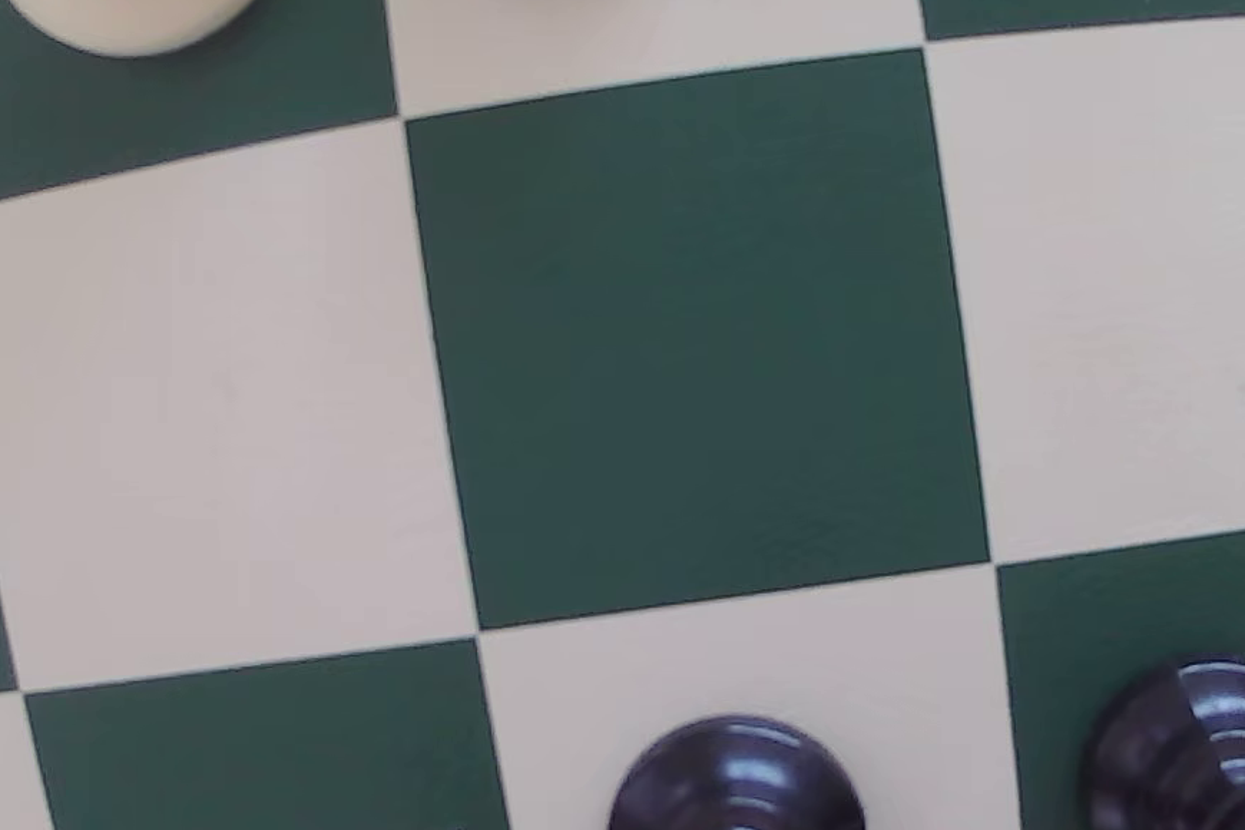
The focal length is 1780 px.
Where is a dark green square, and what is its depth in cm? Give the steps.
Pixel: (685, 231)
Edge pixels: (441, 373), (957, 302)
Size in pixels = √((957 - 441)² + (373 - 302)²) = 521 px
Physical size ≈ 3.7 cm
Distance = focal length × physical size / size in pixels = 1780 × 3.7 / 521 = 12.6 cm
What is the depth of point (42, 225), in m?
0.122
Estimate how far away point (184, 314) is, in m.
0.123
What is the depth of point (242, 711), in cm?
12.8
